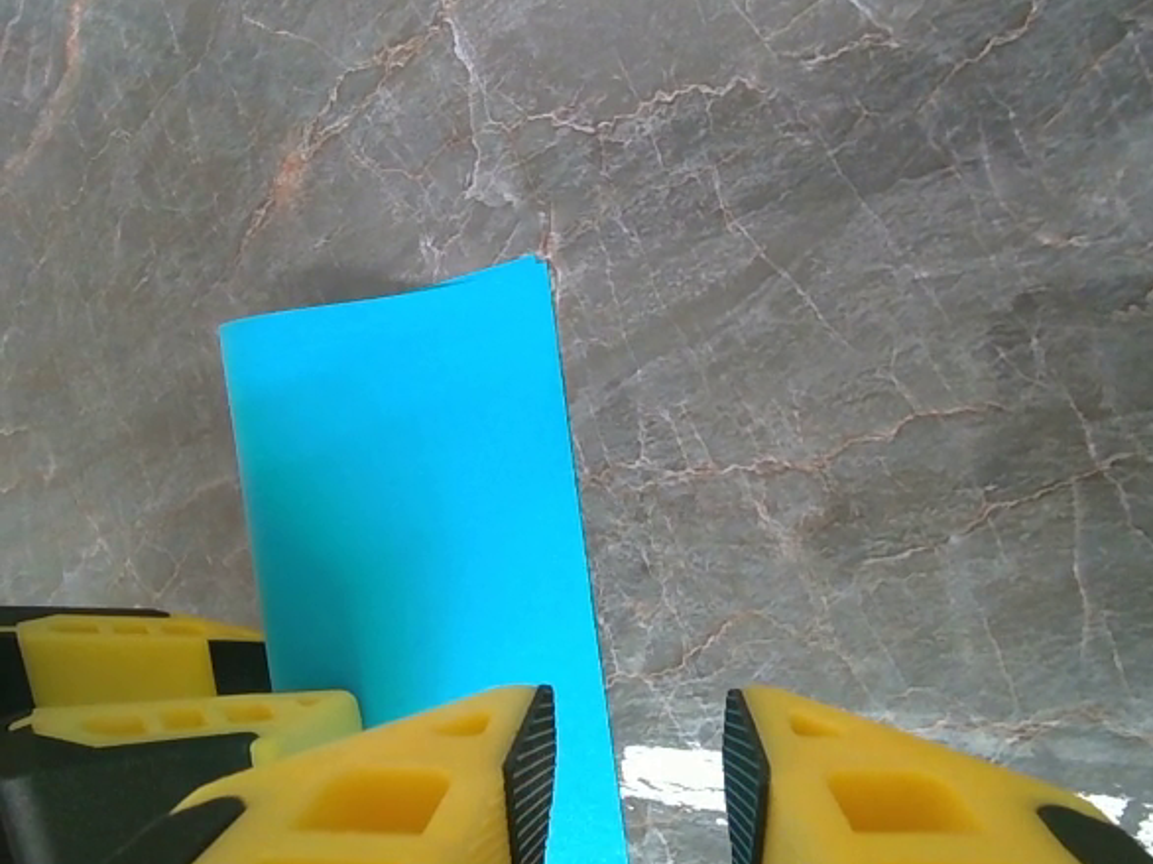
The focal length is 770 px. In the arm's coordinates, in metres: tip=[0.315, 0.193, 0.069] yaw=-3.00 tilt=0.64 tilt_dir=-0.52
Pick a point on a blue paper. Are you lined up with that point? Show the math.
Blue paper: pixel (404, 447)
Spot straight below the gripper: (791, 604)
Gap right in the picture: about -0.092 m
Gap up in the picture: about 0.024 m
Picture right, in the arm's axes = (cos(yaw), sin(yaw)) = (cos(-3.00), sin(-3.00)) = (-0.990, -0.141)
Picture up, in the arm's axes = (-sin(yaw), cos(yaw)) = (0.141, -0.990)
Move = gap right * picture right + gap up * picture up = -0.092 * (-0.990, -0.141) + 0.024 * (0.141, -0.990) = (0.094, -0.011) m
New position = tip + move = (0.315, 0.193) + (0.094, -0.011) = (0.409, 0.182) m
Distance to move = sqrt(0.094^2 + (-0.011)^2) = 0.095 m
Lined up (within 0.02 m)? 0.095 >= 0.02, so no
